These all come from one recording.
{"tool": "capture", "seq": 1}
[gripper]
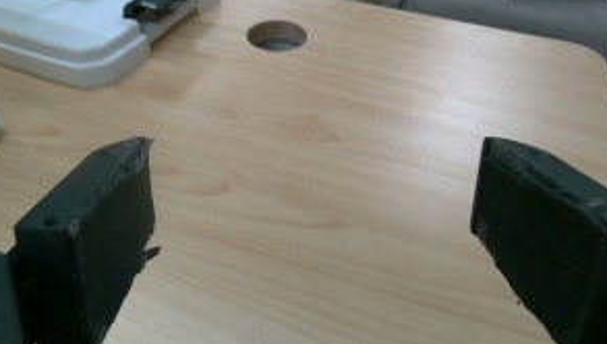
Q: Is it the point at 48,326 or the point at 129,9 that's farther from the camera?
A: The point at 129,9 is deeper.
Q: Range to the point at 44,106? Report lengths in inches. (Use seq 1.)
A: Looks like 11.3 inches.
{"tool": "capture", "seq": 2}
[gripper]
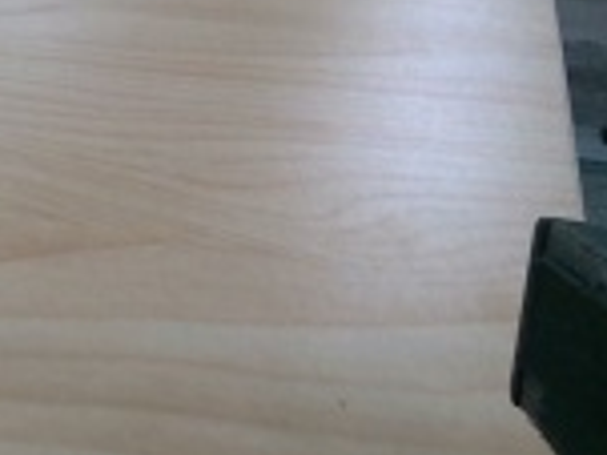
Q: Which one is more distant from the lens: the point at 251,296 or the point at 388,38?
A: I think the point at 388,38.
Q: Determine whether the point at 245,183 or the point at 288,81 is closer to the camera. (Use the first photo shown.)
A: Closer: the point at 245,183
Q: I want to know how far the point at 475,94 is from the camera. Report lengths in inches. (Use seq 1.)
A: Estimated at 12.5 inches.
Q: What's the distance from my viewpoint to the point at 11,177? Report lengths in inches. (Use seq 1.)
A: I'd say 9.6 inches.
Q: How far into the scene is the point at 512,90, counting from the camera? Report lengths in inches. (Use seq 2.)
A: 9.5 inches from the camera.
